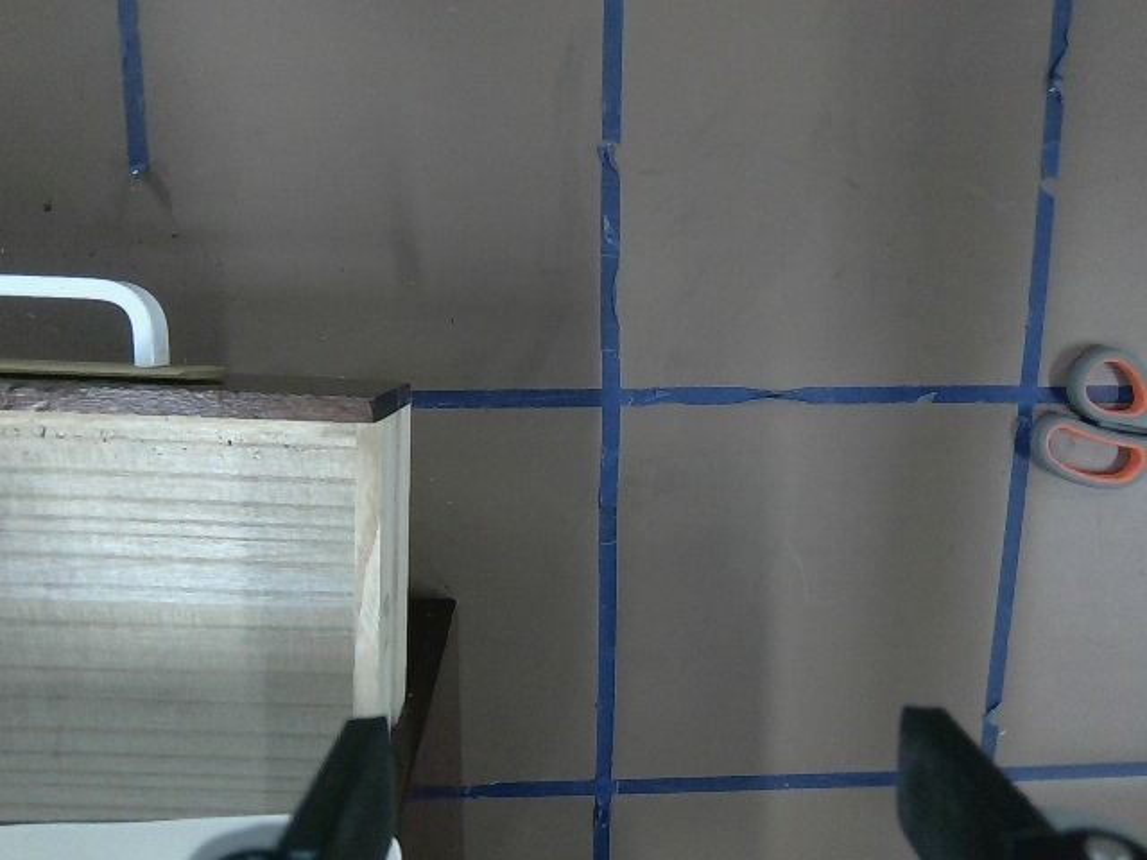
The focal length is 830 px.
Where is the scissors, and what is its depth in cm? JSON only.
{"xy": [1117, 429], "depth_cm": 47.9}
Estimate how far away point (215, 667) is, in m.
0.349
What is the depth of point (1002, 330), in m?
0.466
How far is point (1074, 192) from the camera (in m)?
0.454
